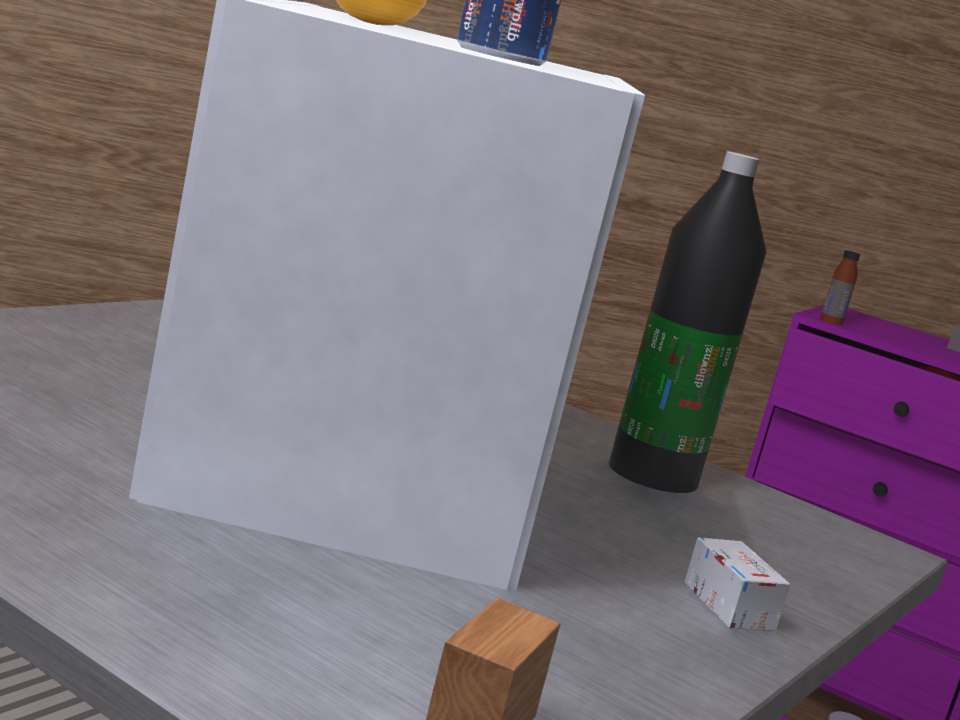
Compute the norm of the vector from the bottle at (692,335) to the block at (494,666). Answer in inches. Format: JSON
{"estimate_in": 22.0}
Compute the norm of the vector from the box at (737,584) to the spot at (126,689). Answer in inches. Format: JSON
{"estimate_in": 17.6}
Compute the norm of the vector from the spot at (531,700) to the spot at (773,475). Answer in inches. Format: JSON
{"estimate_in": 74.9}
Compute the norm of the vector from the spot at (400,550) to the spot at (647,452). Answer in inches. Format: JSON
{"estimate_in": 14.2}
